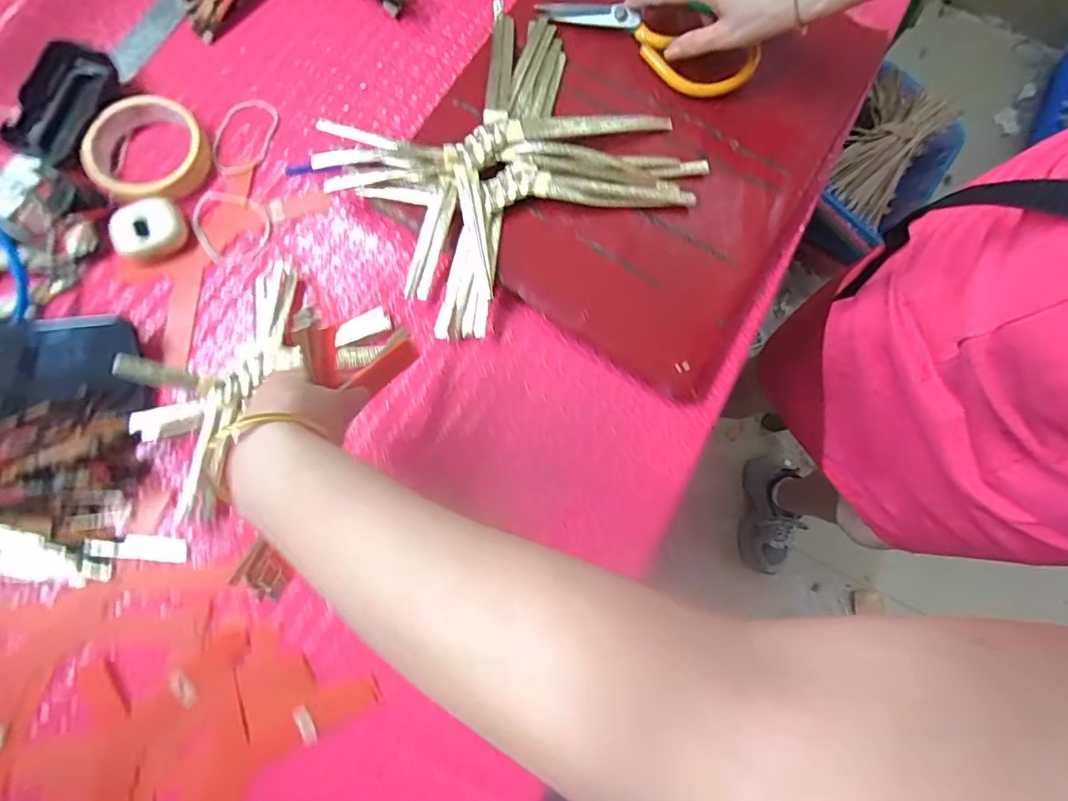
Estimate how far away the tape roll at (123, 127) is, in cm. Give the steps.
Opposite edges: (79, 152), (213, 152)
Real span ≈ 11.1 cm
Apparent span = 213 - 79 = 134 px
Focal length ≈ 510 px
Depth = focal length · real span / apparent span = 510 · 11.1 / 134 = 42.2 cm
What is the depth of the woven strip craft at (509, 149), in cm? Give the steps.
Opposite edges: (407, 298), (669, 119)
Real span ≈ 26.0 cm
Apparent span = √((669 - 407)² + (298 - 119)²) = 317 px
Depth = focal length · real span / apparent span = 510 · 26.0 / 317 = 41.8 cm
